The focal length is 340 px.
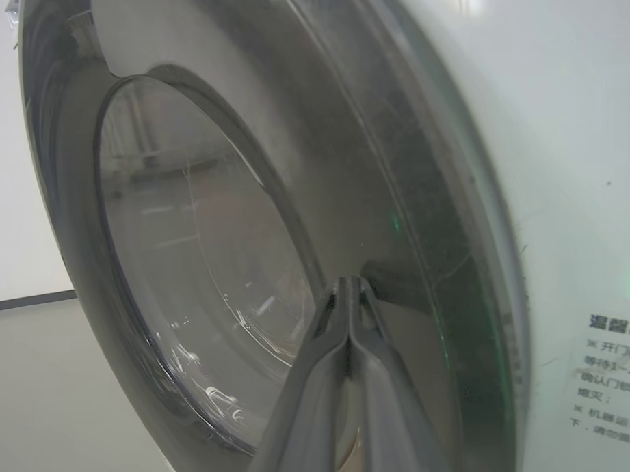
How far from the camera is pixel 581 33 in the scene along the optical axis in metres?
0.07

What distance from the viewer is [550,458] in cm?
10.7

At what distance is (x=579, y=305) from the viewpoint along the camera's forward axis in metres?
0.09

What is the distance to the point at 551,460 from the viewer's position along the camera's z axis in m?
0.11

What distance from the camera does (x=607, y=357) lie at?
8.9cm

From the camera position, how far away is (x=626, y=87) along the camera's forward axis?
69 mm

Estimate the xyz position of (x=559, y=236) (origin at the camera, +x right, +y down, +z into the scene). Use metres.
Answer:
(0.067, 0.000, 0.087)

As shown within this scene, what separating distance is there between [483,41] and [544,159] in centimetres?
3.5

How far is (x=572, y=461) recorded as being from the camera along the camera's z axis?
0.339 ft

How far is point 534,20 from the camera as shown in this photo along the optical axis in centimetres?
7.6

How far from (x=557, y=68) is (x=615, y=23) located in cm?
1.4

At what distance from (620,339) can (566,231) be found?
0.111ft

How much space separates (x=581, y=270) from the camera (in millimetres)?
86

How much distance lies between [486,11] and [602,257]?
0.07 m

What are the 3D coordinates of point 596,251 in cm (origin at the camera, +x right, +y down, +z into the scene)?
(7.4, 0.4, 8.3)

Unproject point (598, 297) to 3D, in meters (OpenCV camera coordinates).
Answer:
(0.077, 0.017, 0.086)
